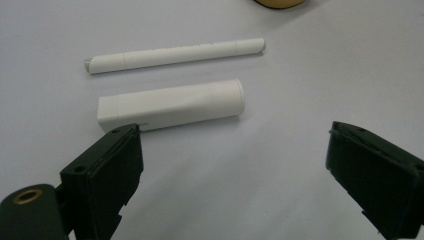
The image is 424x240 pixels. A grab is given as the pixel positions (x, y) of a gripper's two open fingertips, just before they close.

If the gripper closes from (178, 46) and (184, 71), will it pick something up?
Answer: Yes

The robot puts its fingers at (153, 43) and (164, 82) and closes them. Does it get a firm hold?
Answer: Yes

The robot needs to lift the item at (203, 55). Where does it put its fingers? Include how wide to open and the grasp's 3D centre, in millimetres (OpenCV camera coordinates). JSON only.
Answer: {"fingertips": [[181, 39], [202, 78]], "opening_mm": 52, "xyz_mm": [-17, -51, 180]}

